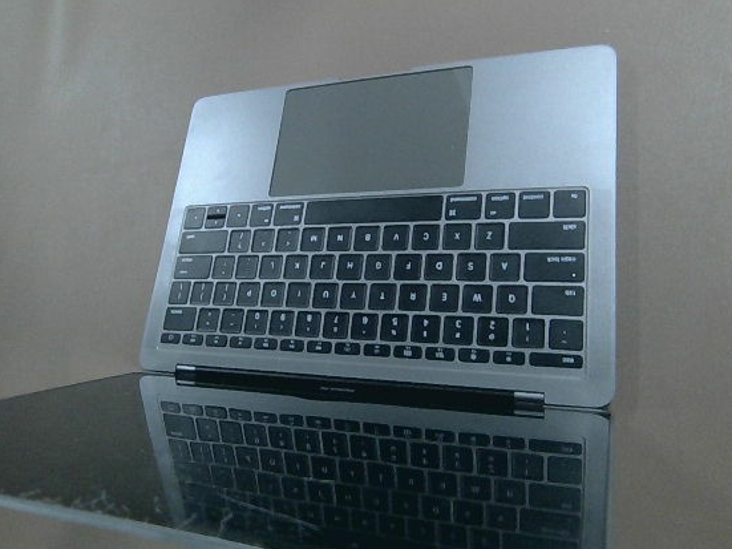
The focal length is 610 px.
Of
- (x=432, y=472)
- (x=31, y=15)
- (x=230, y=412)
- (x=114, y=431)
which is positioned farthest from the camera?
(x=31, y=15)

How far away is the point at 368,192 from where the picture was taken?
0.394 meters

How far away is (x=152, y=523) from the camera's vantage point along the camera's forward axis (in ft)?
0.570

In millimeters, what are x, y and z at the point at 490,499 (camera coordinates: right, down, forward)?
(39, 71, 196)

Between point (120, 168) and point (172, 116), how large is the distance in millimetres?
61

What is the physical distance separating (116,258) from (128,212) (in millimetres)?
39

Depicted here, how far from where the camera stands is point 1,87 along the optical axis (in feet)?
1.958

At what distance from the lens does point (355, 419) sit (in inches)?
12.00

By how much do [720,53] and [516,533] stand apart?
30.8 centimetres

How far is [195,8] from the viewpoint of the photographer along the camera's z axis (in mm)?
523

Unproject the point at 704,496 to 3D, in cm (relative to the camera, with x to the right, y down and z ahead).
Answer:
(15.8, 10.3, 29.1)

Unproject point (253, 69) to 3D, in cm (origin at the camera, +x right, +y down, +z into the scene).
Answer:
(-8.8, -16.0, 47.7)

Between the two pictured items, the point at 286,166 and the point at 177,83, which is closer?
the point at 286,166

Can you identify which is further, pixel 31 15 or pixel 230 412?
pixel 31 15

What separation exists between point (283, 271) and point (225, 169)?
10.0 cm

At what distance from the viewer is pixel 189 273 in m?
0.429

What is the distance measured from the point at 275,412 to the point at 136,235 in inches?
9.15

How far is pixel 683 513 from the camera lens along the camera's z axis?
0.956ft

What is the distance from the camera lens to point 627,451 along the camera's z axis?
1.008 ft

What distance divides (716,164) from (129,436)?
0.323 m

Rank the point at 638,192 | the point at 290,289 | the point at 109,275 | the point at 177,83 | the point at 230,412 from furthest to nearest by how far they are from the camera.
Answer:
the point at 177,83 > the point at 109,275 > the point at 290,289 > the point at 638,192 > the point at 230,412

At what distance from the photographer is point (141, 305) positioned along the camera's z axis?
17.63 inches
